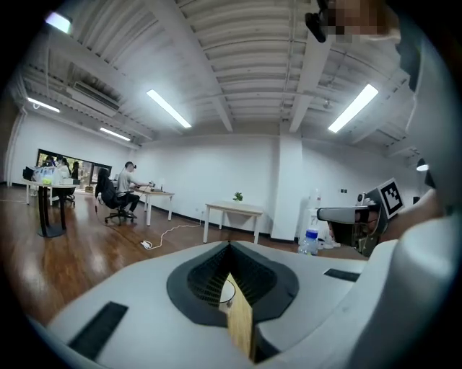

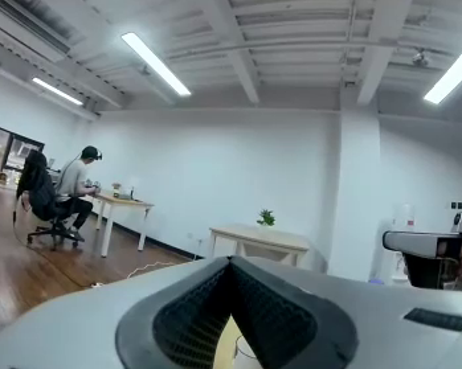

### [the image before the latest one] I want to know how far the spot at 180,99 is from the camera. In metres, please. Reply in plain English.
Close to 1.92 m.

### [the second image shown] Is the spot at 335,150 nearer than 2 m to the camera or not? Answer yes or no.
No.

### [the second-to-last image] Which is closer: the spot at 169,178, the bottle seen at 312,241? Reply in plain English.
Going with the bottle seen at 312,241.

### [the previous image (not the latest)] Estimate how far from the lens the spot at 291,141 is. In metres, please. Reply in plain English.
Around 2.16 m.

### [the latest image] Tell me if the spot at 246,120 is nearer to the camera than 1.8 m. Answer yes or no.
No.

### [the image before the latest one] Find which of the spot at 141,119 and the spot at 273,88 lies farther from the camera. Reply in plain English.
The spot at 141,119, by depth.

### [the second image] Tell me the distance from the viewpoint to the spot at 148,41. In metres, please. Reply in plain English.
About 2.10 m from the camera.

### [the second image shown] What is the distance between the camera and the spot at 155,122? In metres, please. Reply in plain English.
The spot at 155,122 sits about 3.51 m away.

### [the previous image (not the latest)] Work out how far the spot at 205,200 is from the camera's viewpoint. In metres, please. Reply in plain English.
The spot at 205,200 sits about 2.76 m away.

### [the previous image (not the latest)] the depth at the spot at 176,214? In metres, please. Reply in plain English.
Close to 2.96 m.

